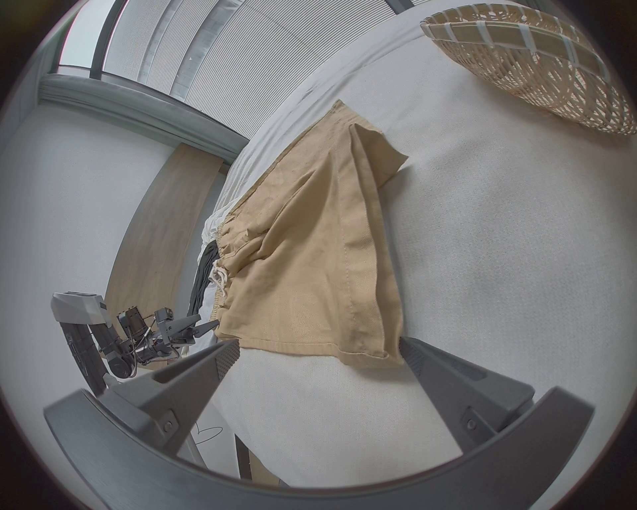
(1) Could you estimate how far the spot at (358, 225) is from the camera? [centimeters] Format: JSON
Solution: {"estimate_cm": 11.0}
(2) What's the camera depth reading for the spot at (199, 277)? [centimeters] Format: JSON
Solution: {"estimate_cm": 52.3}
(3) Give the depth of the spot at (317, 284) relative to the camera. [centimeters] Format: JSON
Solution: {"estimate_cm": 18.4}
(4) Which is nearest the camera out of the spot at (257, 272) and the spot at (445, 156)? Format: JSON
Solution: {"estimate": "spot at (445, 156)"}
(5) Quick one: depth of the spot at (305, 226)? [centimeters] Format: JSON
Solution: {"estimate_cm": 19.6}
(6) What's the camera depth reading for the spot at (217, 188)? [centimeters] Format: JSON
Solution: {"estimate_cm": 115.9}
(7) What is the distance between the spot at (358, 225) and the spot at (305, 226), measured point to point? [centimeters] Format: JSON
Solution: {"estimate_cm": 9.6}
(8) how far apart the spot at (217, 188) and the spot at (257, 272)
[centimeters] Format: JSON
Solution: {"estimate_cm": 126.2}
